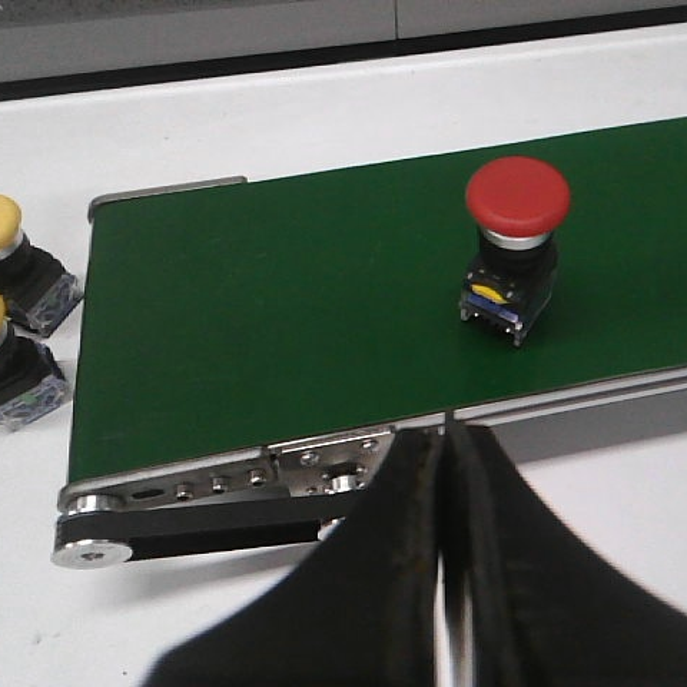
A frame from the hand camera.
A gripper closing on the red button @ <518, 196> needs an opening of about 0.04 metres.
